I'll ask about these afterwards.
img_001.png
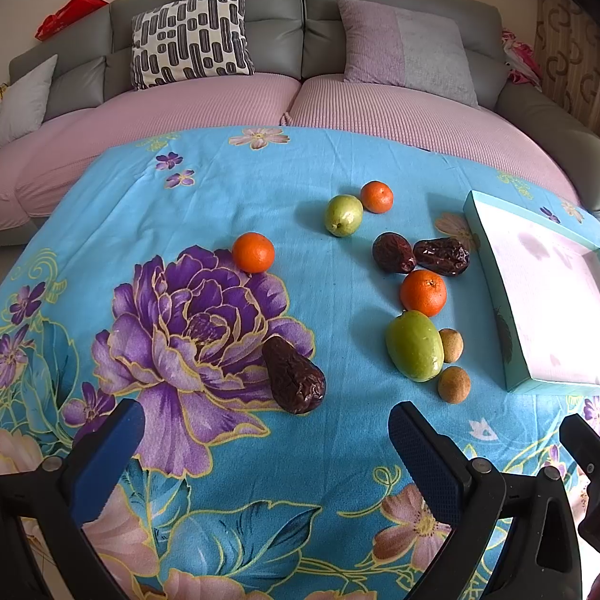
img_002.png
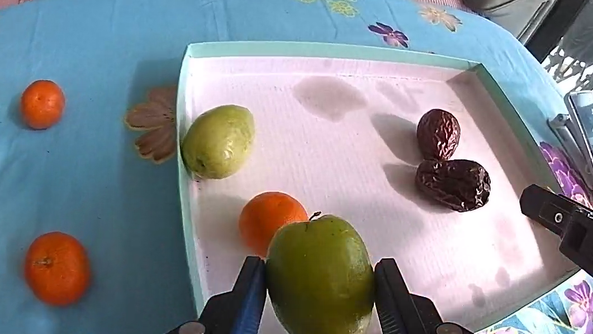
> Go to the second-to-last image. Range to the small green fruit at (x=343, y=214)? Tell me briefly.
24.2 cm.
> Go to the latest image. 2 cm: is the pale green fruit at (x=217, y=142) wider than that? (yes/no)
yes
